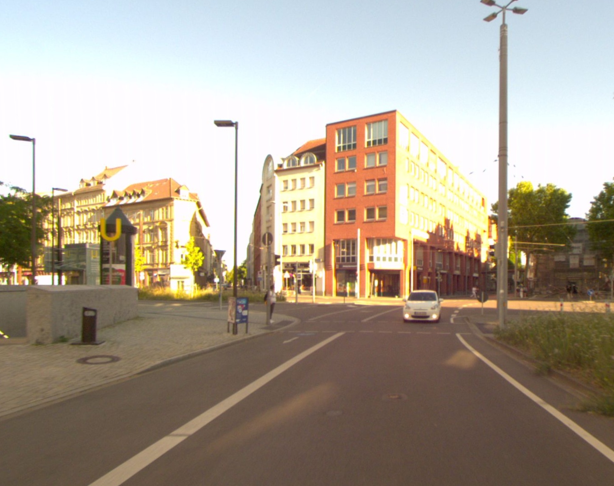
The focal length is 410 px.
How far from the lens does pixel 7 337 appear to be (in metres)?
13.9

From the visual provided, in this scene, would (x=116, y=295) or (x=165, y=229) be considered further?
(x=165, y=229)

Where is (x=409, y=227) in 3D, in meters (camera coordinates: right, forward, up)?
(13.32, 51.54, 1.93)

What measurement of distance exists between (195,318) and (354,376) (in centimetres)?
1488

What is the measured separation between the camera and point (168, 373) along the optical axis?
9132mm

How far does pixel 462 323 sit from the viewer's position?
16898mm

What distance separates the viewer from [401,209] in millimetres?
49244

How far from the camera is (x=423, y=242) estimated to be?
55531 mm

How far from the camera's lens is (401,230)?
49408 millimetres

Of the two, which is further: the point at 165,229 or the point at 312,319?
the point at 165,229

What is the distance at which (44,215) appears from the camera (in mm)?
26990

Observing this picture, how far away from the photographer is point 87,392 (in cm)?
747

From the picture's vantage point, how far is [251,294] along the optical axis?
37.4m

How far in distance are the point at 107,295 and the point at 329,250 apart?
39.4 m

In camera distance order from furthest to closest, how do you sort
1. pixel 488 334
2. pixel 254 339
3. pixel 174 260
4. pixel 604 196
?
1. pixel 174 260
2. pixel 604 196
3. pixel 254 339
4. pixel 488 334

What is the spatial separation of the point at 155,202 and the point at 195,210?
7027mm

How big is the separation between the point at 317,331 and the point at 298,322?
4193mm

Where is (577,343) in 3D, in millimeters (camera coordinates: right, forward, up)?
(4962, 6728, -1796)

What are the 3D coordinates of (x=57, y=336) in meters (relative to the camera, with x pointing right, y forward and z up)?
(-6.02, 11.13, -2.36)

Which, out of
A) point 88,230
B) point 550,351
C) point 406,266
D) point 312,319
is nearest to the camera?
point 550,351

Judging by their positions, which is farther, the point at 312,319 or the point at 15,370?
the point at 312,319

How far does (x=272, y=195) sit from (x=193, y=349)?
50.2m

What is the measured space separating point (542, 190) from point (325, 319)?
43.7 meters
